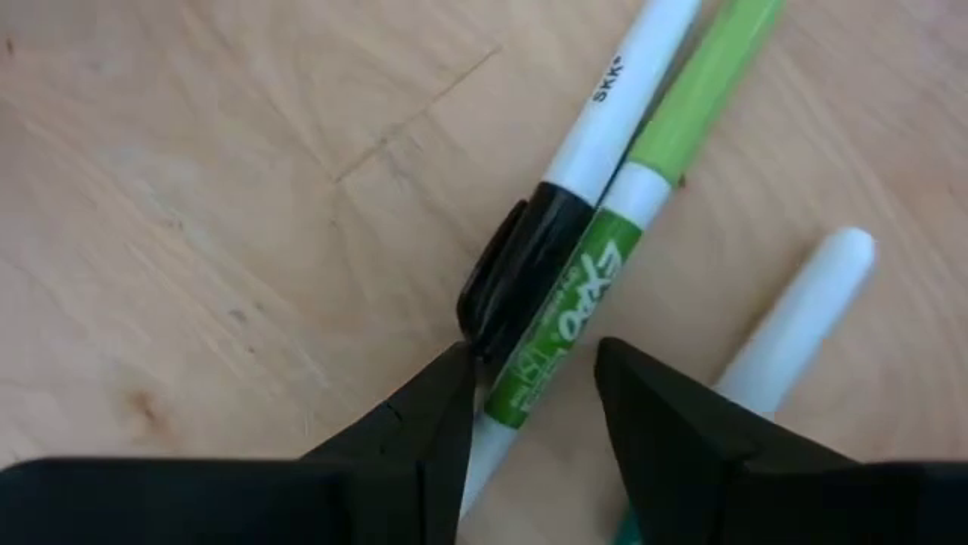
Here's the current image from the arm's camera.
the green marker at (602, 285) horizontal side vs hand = Right
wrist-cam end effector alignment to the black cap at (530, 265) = 0.2 cm left, then 2.5 cm up
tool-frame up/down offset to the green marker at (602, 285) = 2.1 cm up
